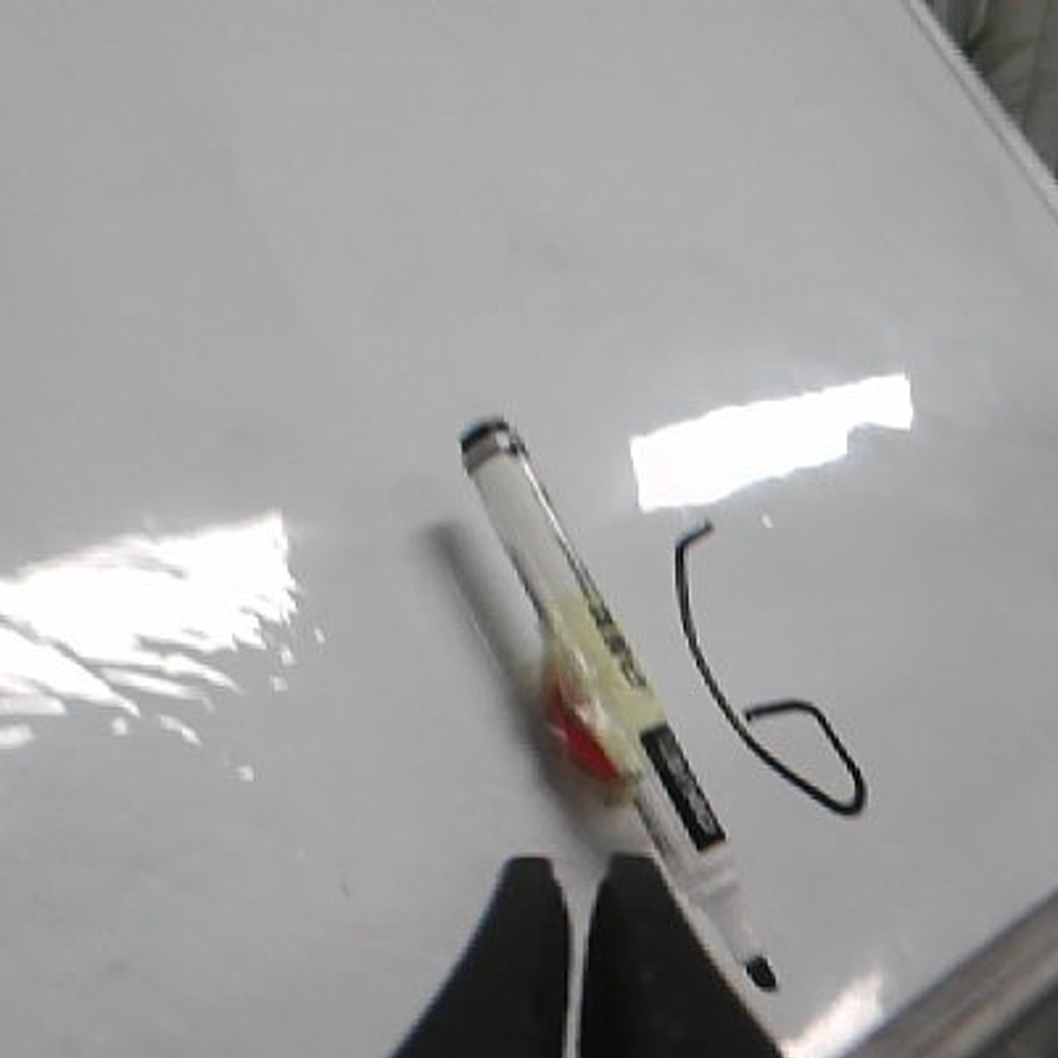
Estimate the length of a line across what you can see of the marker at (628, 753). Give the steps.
Real size ≈ 13.7 cm
Endpoints: (462, 441), (744, 969)
Size in the image = √((744 - 462)² + (969 - 441)²) = 599 px
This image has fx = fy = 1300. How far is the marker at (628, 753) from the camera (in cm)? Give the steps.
Distance from the camera = focal length × real size / size in the image = 1300 × 13.7 / 599 = 29.7 cm
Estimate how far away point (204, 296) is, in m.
0.315
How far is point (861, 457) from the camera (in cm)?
42.8
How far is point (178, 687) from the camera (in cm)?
26.1
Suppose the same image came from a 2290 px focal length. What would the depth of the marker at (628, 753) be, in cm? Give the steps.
Distance from the camera = focal length × real size / size in the image = 2290 × 13.7 / 599 = 52.4 cm
